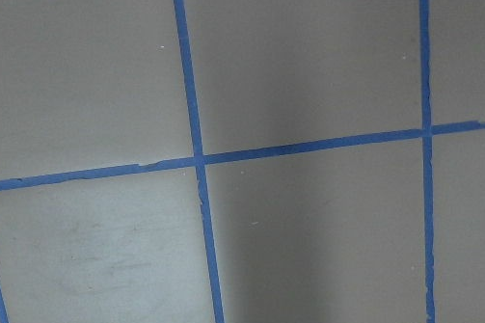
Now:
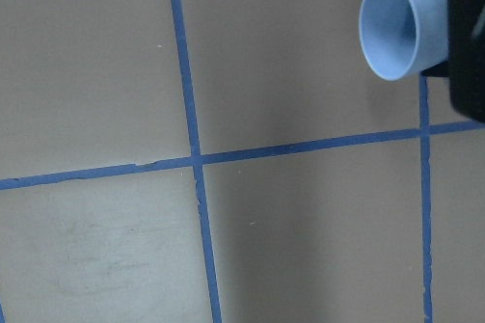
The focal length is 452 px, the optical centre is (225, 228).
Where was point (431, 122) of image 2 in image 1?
[433, 123]
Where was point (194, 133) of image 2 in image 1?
[196, 133]
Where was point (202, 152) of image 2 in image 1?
[205, 153]
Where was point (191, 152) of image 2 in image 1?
[194, 153]
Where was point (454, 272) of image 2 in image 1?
[457, 272]
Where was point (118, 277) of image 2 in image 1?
[120, 276]
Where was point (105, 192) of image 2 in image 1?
[108, 192]
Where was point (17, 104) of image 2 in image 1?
[21, 104]
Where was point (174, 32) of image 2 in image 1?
[176, 32]
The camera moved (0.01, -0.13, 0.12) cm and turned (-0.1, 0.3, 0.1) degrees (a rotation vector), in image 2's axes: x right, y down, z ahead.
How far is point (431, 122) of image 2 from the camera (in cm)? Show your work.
Match in image 1: (433, 123)
Lens distortion: small
With the camera's turn undone = (433, 123) rotated by (0.1, -0.3, -0.1) degrees = (430, 122)
Parallax in x = 430 - 431 = -1 px, too small to triangulate
Depth ≈ 46.8 cm
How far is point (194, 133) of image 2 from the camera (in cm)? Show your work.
Match in image 1: (196, 133)
Lens distortion: small
With the camera's turn undone = (196, 133) rotated by (0.1, -0.3, -0.1) degrees = (193, 132)
Parallax in x = 193 - 194 = -1 px, too small to triangulate
Depth ≈ 46.4 cm
